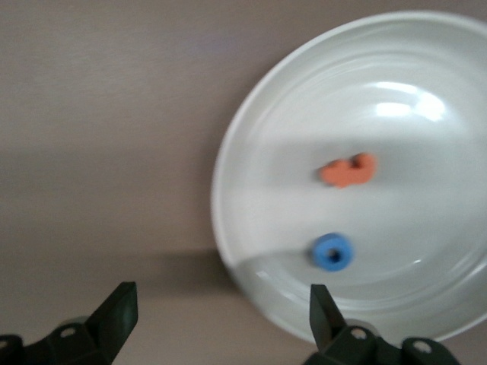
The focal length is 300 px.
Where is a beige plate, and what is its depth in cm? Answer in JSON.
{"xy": [266, 137], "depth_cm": 17.1}
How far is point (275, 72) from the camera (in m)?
0.149
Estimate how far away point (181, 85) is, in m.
0.179
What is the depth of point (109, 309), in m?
0.122
